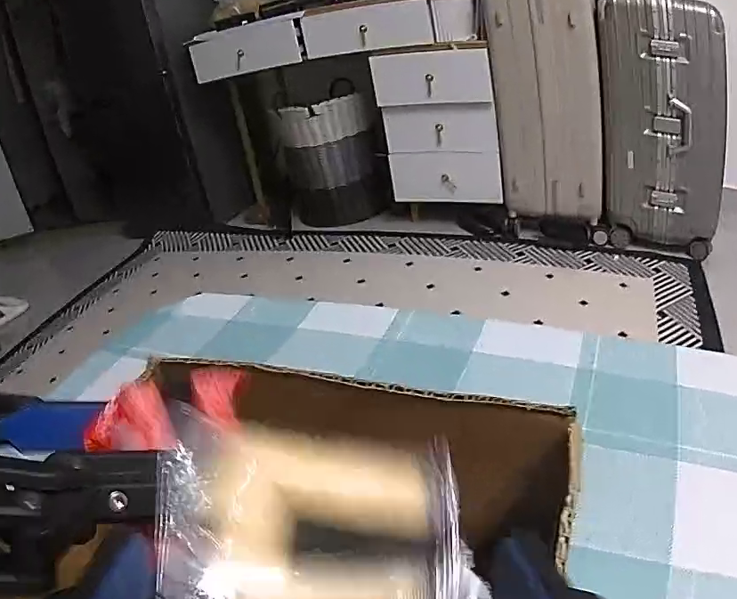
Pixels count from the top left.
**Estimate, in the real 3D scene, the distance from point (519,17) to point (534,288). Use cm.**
That's roughly 73.1 centimeters.

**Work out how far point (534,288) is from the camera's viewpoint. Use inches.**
52.6 inches or so.

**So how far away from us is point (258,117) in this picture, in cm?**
The depth is 194.4 centimeters.

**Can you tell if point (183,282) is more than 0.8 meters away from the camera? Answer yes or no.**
yes

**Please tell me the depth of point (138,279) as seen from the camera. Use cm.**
It's 178.9 centimeters away.

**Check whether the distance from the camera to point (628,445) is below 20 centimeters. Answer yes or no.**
no

